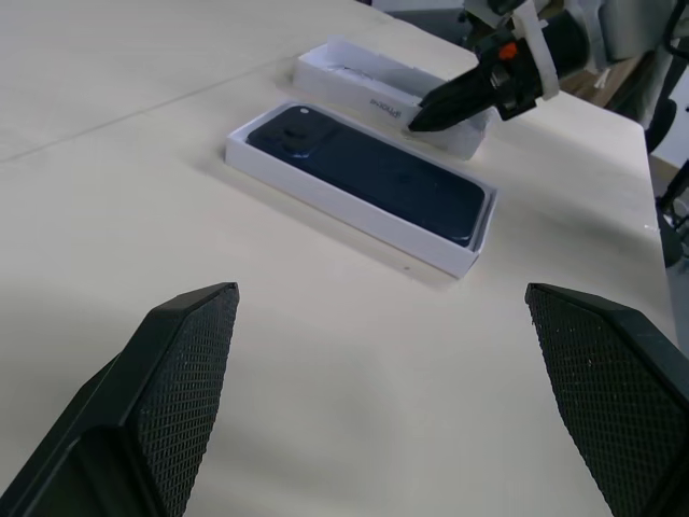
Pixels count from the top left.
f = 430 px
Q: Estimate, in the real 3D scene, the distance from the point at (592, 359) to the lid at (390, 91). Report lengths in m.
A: Approximately 0.358 meters.
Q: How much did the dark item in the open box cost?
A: Can't tell from the photo
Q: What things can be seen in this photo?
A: A dark phone in a white box, another open white box part, a pale tabletop, two black gripper fingers in front, and another robot gripper at the top right.
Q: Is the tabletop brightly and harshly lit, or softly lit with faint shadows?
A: Softly lit, with faint shadows
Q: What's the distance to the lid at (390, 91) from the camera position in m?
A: Approximately 0.387 meters.
